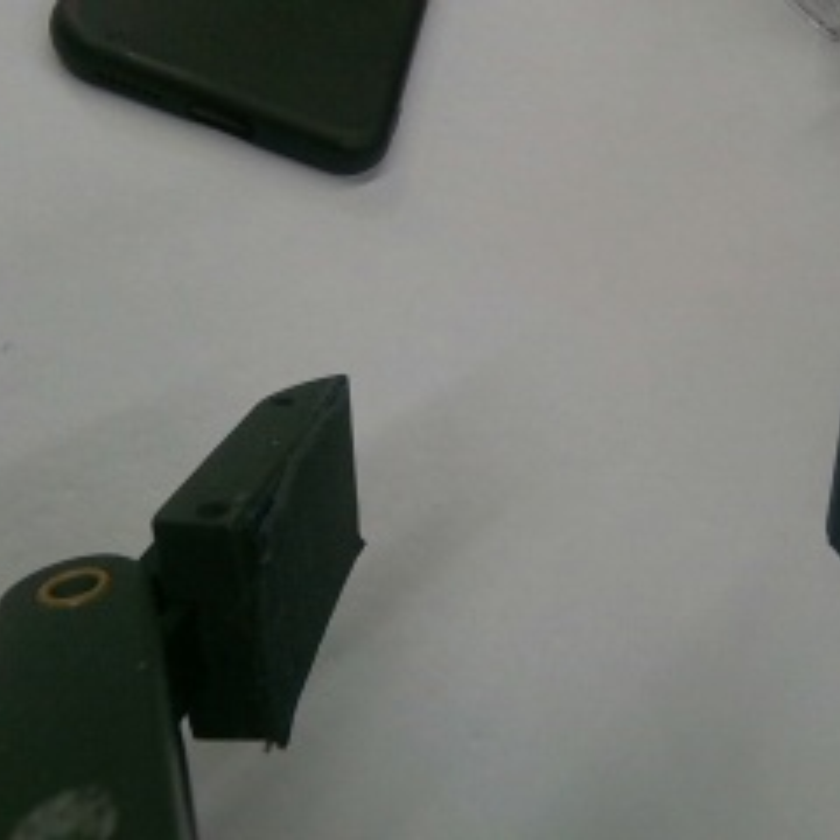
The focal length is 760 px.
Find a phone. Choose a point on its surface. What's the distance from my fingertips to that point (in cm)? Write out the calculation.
Where the fingertips would meet: at (585, 434), depth ≈ 11.2 cm
Phone: at (285, 71), depth ≈ 18.5 cm
Ahead = object depth - fingertip depth = 18.5 - 11.2 = 7.3 cm
Right of the fingertips ≈ -6.7 cm
Down from the fingertips ≈ -8.7 cm
Total distance = √(ahead² + right² + down²) = √(7.3² + (-6.7)² + (-8.7)²) = 13.2 cm
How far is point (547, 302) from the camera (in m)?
0.197
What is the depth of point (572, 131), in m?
0.235
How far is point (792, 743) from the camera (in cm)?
16.6
